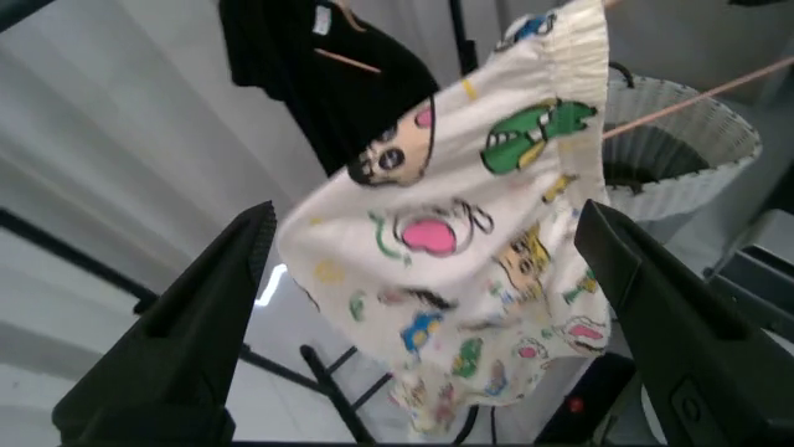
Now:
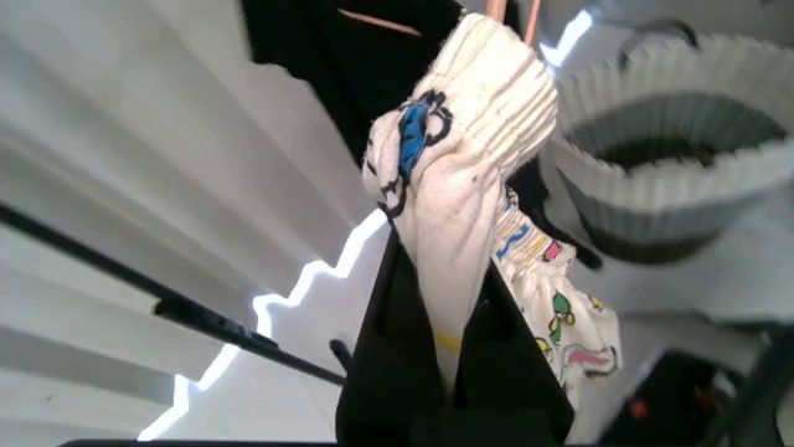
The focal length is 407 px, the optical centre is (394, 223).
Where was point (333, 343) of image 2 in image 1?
[303, 348]
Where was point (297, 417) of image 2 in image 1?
[266, 420]
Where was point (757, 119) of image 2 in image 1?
[687, 152]
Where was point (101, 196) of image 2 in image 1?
[83, 202]
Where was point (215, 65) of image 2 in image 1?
[199, 83]
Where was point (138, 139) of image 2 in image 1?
[123, 149]
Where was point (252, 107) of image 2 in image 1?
[233, 122]
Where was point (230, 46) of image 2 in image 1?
[214, 66]
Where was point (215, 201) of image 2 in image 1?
[194, 210]
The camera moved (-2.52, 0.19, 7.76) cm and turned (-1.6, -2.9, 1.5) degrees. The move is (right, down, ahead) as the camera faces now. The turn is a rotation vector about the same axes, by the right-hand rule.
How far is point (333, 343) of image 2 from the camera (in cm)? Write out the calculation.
Match in image 1: (303, 348)
Lens distortion: small
Without the rotation = (303, 348) rotated by (1.6, 2.9, -1.5) degrees = (328, 337)
Shift in y = 337 - 343 = -6 px, too small to triangulate
Depth ≈ 127.0 cm
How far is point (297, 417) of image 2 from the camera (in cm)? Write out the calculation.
Match in image 1: (266, 420)
Lens distortion: small
Without the rotation = (266, 420) rotated by (1.6, 2.9, -1.5) degrees = (295, 406)
Shift in y = 406 - 417 = -11 px
Pixels from centre = 406 - 223 = 183 px
Depth = (focal length · move down - pixels from centre · move ahead) / shift = (407 · 0.19 - 183 · 7.76) / (-11) = (77.33 - 1420.08) / (-11) = -1342.75 / (-11) = 122.1 cm
